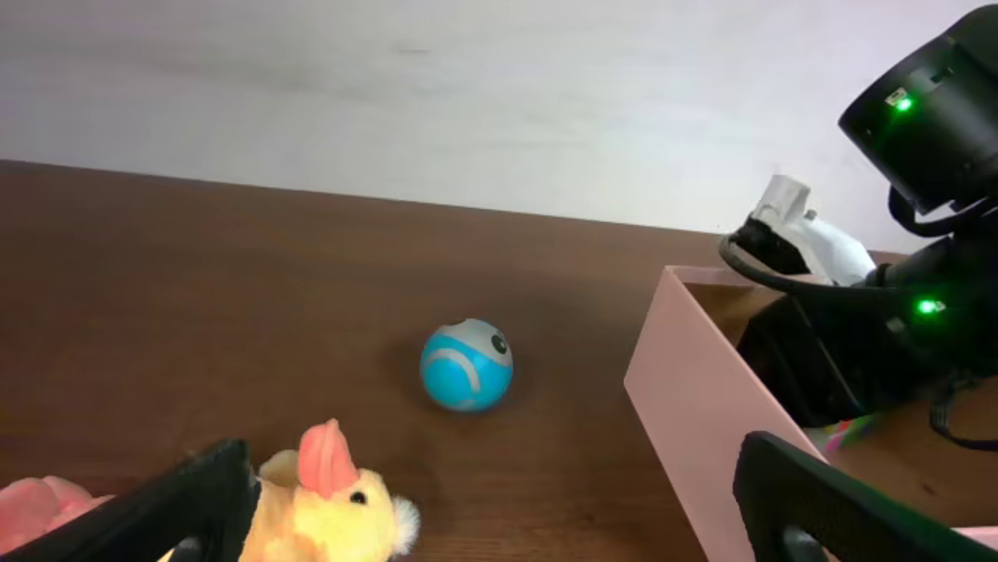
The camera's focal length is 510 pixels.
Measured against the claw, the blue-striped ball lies left.
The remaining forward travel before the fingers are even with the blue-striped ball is 175 mm.
